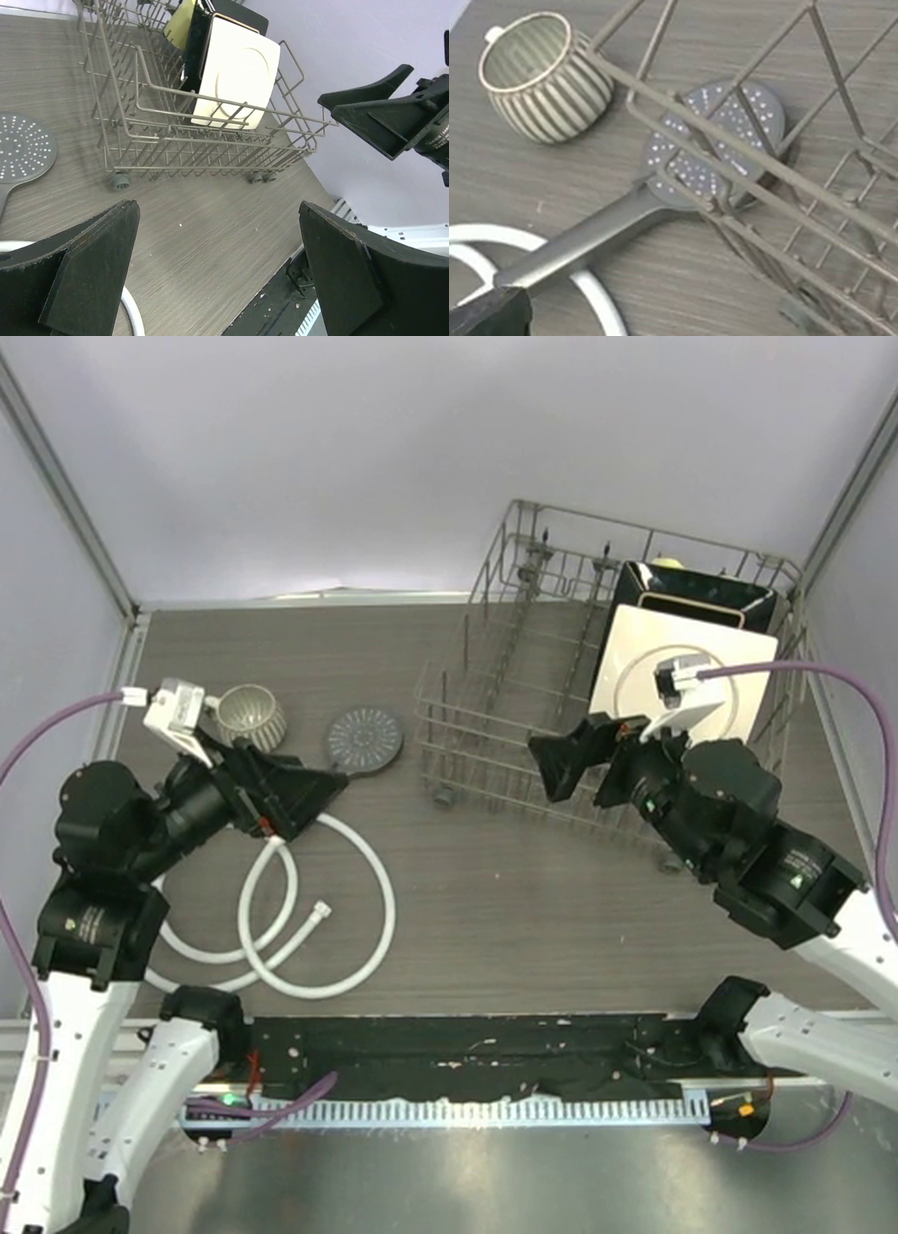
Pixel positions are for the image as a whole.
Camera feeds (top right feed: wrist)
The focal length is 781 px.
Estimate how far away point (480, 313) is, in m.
0.133
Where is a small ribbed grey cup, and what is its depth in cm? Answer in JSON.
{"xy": [547, 78], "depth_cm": 59.8}
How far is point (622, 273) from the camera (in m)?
0.573
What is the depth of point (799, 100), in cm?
59.4
